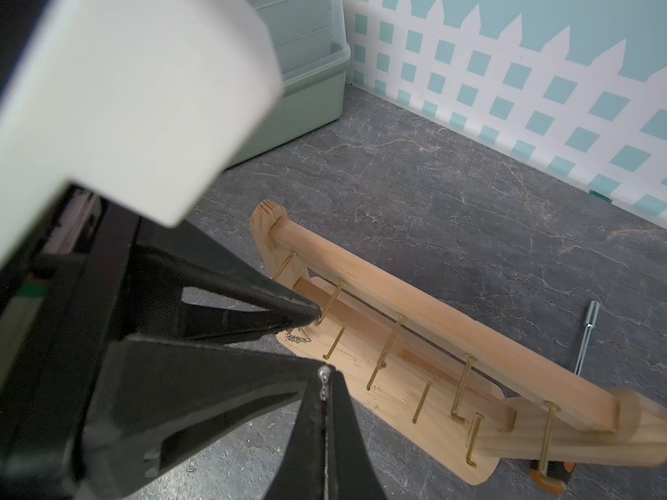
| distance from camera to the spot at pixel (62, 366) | 5.9 centimeters |
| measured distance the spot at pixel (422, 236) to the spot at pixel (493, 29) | 30.7 centimeters |
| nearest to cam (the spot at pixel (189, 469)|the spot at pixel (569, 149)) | The spot at pixel (189, 469) |
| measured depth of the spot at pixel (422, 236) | 40.3 centimeters |
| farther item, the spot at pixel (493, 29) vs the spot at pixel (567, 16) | The spot at pixel (493, 29) |
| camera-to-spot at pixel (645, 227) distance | 39.7 centimeters |
